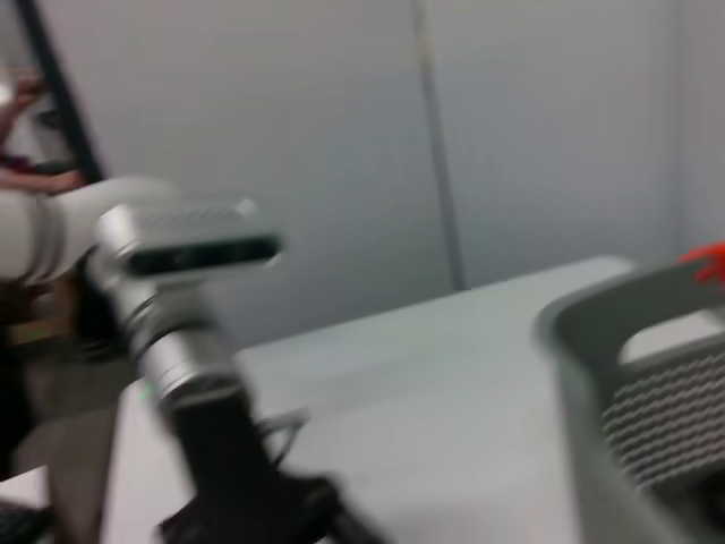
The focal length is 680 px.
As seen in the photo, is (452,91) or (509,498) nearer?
(509,498)

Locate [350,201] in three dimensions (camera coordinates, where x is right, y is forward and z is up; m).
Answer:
(-0.024, 0.858, 0.093)

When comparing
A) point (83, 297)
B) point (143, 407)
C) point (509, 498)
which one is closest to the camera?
point (509, 498)

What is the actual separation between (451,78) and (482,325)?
0.296m

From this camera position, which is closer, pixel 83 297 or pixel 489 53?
pixel 489 53

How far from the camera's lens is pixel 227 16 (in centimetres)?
73.9

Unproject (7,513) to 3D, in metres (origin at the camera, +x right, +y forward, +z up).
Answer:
(-0.449, 0.857, -0.296)

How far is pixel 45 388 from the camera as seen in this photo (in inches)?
85.88

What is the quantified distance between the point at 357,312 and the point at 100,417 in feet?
4.399

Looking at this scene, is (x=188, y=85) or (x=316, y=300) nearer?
(x=188, y=85)

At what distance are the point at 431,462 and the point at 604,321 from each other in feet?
0.714

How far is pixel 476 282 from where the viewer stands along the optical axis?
935 mm

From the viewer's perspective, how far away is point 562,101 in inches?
31.87

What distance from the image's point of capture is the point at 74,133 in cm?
107.6

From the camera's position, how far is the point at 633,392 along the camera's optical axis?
1.407ft

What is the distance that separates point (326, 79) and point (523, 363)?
387mm

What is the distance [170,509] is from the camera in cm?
56.1

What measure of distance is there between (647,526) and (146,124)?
2.181 feet

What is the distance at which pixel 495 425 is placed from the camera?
580 mm

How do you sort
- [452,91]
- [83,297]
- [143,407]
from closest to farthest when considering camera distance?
1. [143,407]
2. [452,91]
3. [83,297]

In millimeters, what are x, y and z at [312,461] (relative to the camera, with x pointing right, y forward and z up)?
(-48, 581, -157)

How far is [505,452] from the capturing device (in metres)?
0.550

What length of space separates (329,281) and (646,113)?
43.4 cm
